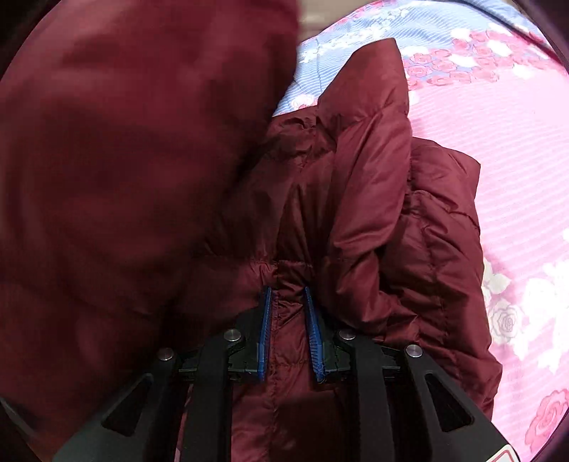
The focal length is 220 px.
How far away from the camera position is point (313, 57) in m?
0.289

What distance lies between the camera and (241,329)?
0.081 m

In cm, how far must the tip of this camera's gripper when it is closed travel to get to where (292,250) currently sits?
3.5

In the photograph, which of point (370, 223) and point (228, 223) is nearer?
point (370, 223)

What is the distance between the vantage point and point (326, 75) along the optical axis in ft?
0.844

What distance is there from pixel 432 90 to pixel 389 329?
0.248 metres

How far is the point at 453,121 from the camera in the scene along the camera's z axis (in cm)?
13.2

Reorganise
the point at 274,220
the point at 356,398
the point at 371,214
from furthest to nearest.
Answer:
the point at 274,220 > the point at 371,214 > the point at 356,398

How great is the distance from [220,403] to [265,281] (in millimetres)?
73

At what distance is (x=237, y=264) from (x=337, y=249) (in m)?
0.059

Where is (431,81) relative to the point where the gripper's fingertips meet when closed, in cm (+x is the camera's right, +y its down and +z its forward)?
(17.1, -22.0, 3.4)

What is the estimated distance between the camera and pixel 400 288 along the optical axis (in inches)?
3.32

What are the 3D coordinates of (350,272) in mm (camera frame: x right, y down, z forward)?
(24, 13, 78)

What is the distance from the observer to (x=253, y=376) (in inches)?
2.39

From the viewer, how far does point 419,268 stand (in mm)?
79

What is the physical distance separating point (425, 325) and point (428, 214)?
4.9 cm

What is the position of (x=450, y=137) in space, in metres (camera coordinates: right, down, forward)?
(0.138, -0.084, 0.130)

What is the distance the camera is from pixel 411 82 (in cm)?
18.1

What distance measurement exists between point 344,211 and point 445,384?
0.241 feet

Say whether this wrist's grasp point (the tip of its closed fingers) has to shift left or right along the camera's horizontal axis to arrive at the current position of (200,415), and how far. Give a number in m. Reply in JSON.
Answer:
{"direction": "left", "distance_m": 0.023}

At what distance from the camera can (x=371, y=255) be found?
0.263 ft

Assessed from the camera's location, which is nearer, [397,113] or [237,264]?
[397,113]

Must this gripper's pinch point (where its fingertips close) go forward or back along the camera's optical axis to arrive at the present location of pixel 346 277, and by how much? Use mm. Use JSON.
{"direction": "back", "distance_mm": 51}

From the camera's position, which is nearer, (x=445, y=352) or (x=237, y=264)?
(x=445, y=352)

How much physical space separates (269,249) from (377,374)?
0.267 feet

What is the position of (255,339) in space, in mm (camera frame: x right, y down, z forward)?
(-11, 38, 75)

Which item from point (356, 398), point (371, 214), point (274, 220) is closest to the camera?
point (356, 398)
